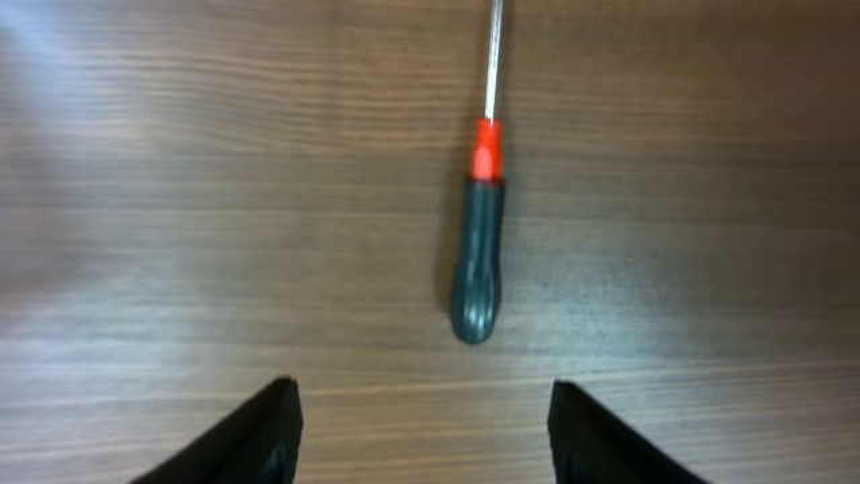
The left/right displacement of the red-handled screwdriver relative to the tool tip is 2.1 cm to the right.
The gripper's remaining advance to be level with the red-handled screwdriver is 9.0 cm.
